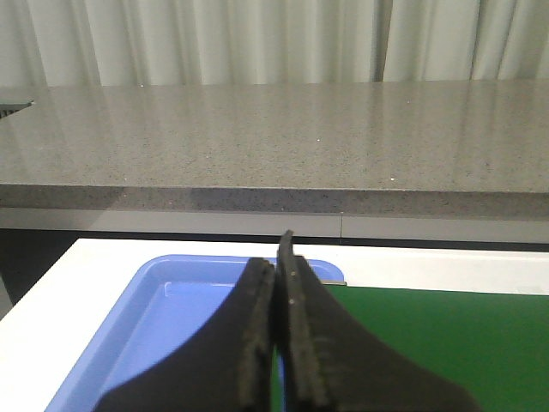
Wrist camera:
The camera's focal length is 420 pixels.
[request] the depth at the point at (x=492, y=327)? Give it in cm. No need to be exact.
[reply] 38cm.
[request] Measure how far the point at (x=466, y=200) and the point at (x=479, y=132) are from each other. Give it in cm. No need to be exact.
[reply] 24cm.
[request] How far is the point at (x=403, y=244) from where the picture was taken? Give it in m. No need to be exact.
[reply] 0.62m.
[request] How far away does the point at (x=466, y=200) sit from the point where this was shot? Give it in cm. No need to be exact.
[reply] 57cm.
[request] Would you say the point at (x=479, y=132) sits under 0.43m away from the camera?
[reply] Nope.
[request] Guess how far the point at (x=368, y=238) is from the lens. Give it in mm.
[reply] 622mm.
